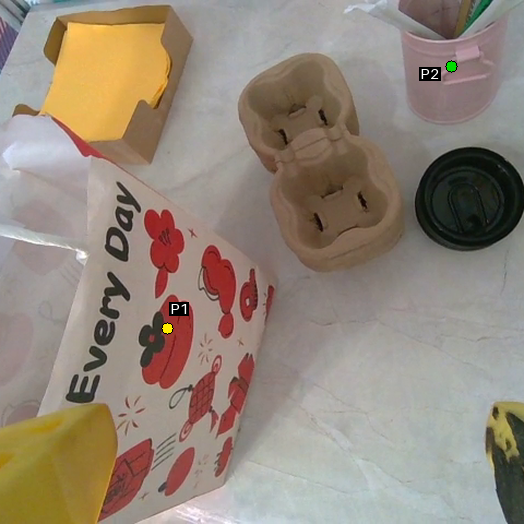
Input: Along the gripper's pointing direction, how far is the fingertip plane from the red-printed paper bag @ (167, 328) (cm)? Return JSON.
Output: {"estimate_cm": 14.8}
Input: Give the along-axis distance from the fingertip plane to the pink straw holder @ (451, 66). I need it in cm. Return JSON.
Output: {"estimate_cm": 34.0}
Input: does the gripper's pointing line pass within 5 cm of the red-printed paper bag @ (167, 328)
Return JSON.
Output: {"estimate": false}
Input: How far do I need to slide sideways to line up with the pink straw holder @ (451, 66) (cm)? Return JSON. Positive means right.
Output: {"right_cm": 13.4}
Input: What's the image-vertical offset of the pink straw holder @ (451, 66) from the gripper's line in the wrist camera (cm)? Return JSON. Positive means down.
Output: {"down_cm": -6.3}
